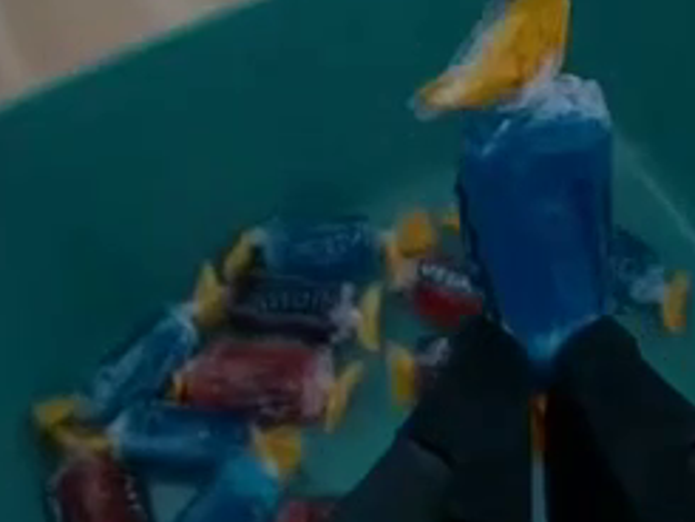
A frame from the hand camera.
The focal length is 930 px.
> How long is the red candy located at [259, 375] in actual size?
3.8 cm
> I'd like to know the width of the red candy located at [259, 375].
1.8 cm
